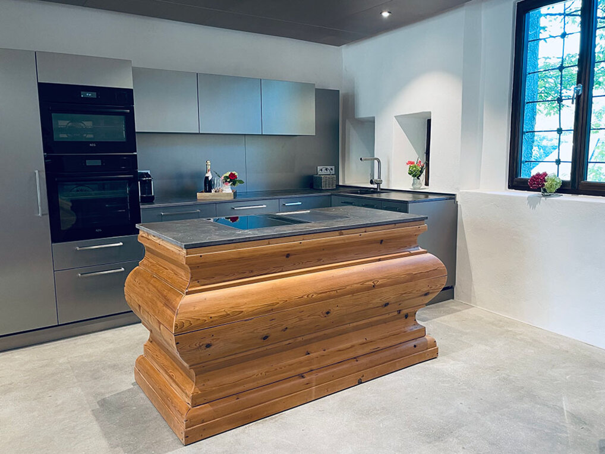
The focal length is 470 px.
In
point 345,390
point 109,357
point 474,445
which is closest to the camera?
point 474,445

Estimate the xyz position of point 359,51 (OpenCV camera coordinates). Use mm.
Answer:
(614, -1900, 5035)

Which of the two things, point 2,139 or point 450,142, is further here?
point 450,142

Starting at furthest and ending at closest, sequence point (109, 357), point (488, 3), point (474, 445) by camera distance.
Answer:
point (488, 3) → point (109, 357) → point (474, 445)

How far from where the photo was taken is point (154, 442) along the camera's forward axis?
7.02ft

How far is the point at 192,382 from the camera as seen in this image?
2.20 m

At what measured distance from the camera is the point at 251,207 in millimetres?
4117

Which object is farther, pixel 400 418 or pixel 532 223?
pixel 532 223

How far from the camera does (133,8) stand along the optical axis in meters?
3.77

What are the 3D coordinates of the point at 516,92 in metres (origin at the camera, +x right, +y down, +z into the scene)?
(1.73, -1.09, 3.77)

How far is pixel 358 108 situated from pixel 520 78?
1.77 meters

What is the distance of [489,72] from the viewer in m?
3.93

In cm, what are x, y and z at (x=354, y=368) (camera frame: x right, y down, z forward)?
(30, 81, 266)

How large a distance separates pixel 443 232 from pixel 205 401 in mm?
2575

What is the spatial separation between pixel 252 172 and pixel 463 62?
2.19 meters

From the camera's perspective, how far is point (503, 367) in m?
2.86

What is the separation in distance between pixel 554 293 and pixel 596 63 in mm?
1652

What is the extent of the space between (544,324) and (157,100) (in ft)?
11.5

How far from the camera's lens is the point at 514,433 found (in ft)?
7.13

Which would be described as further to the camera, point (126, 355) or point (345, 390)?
point (126, 355)

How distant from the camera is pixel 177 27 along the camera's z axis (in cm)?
426

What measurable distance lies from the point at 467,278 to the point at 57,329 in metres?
3.30

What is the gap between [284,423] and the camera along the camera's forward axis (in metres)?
2.28
